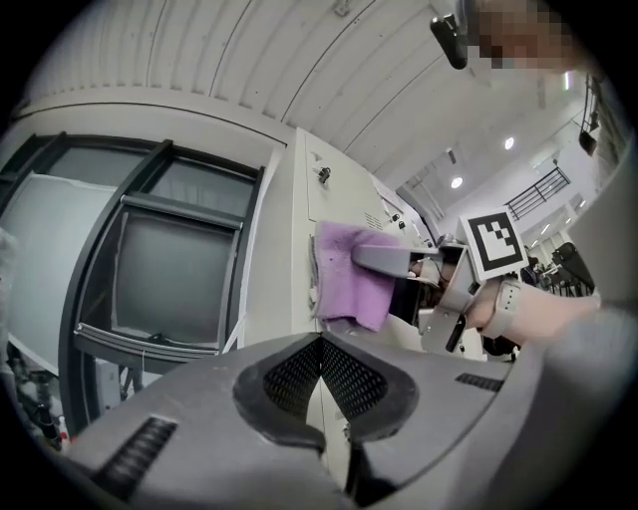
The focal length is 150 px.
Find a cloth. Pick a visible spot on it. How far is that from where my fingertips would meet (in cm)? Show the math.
Where the fingertips would meet: pixel (330, 324), depth ≈ 11.0 cm
Cloth: pixel (351, 291), depth ≈ 18.6 cm
Forward = object depth - fingertip depth = 18.6 - 11.0 = 7.6 cm
Right of the fingertips ≈ 3.2 cm
Down from the fingertips ≈ -0.7 cm
Total distance = √(forward² + right² + down²) = √(7.6² + 3.2² + (-0.7)²) = 8.3 cm
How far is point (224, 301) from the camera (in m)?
0.71
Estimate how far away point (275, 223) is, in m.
0.32
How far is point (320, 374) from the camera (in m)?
0.10
